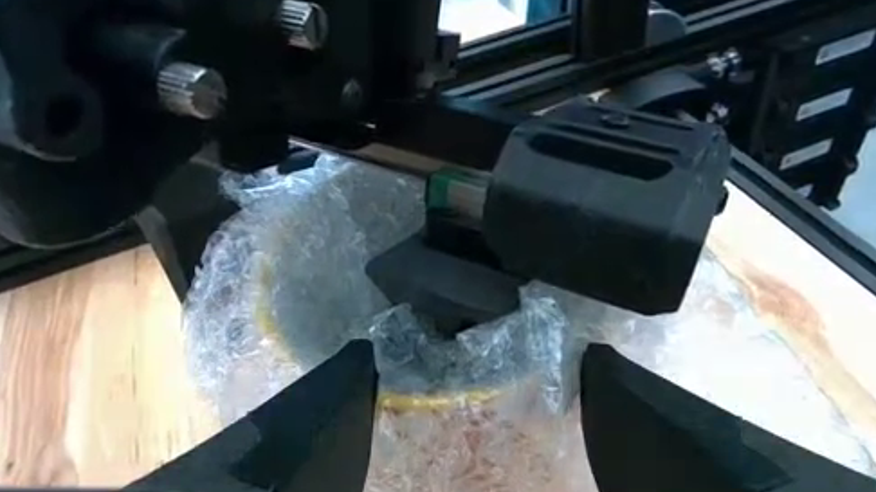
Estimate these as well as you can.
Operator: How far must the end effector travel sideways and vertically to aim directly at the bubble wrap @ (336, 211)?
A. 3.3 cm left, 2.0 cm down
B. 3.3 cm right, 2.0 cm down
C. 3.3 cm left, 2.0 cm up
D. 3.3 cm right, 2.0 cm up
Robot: C. 3.3 cm left, 2.0 cm up
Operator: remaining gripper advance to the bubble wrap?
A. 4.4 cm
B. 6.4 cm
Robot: A. 4.4 cm
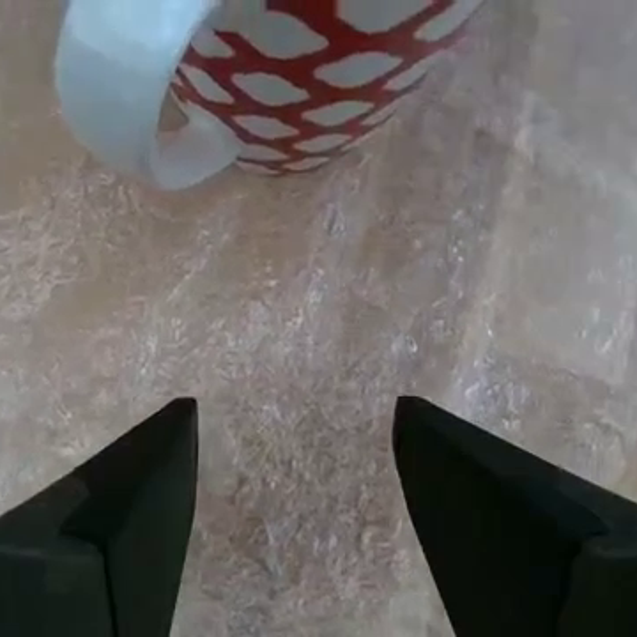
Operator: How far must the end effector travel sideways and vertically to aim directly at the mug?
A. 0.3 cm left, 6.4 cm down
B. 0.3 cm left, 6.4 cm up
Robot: B. 0.3 cm left, 6.4 cm up
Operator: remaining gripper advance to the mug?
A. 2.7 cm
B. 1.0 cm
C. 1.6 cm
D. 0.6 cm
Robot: A. 2.7 cm
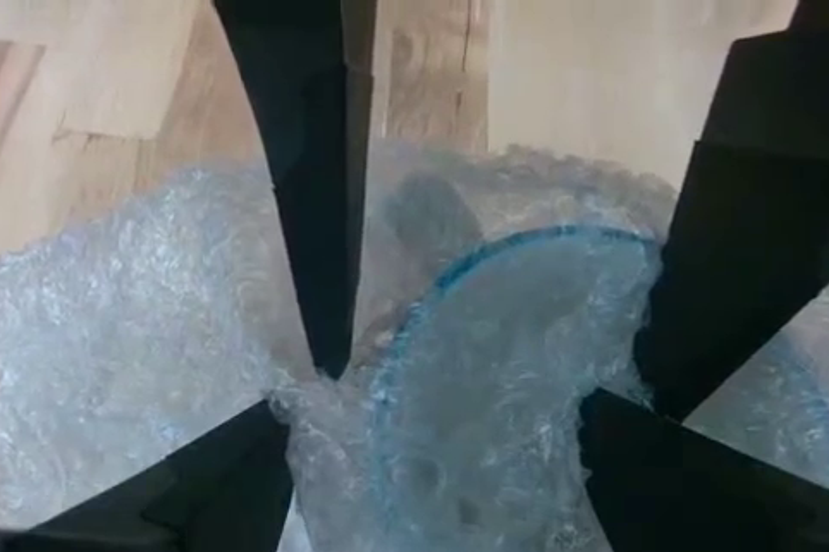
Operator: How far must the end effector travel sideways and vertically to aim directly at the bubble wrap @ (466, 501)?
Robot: 0.5 cm right, 1.0 cm down
